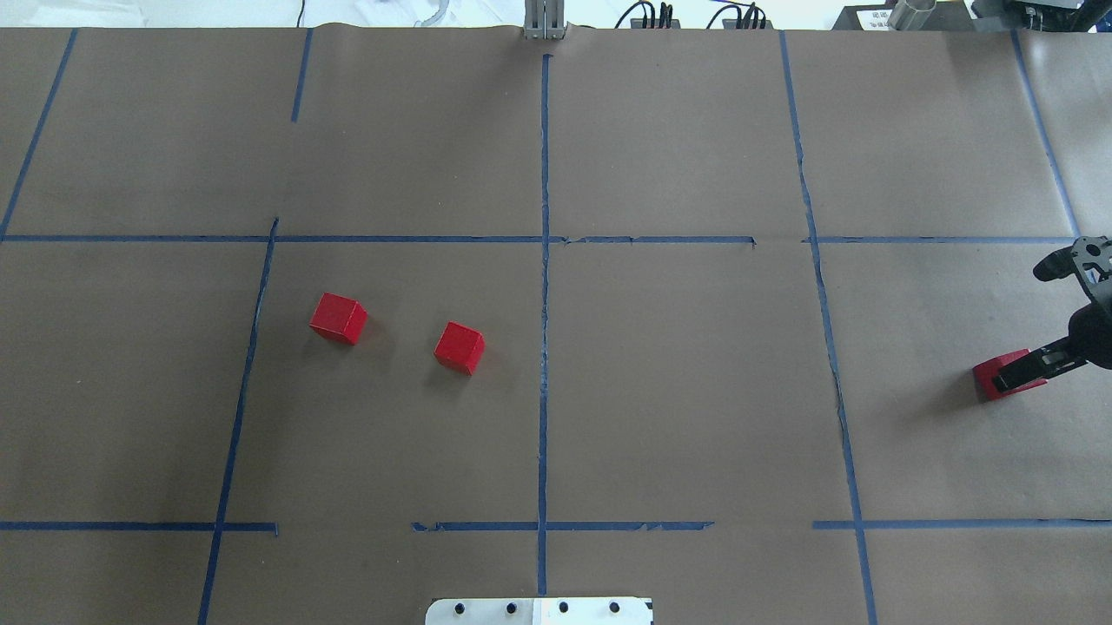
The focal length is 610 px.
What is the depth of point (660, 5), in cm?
111.8
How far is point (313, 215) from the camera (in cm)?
90.3
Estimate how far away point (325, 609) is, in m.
0.717
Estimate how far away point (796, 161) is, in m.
0.946
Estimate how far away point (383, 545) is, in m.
0.743
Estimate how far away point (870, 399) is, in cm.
81.8
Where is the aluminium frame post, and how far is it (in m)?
(544, 19), 0.993 m
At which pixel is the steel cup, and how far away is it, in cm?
(906, 15), 107.5 cm
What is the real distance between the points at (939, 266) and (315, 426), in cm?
90.8
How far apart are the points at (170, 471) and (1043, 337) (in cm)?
119.0
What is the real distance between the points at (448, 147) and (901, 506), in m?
0.809
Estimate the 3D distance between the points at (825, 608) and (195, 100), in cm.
117.2
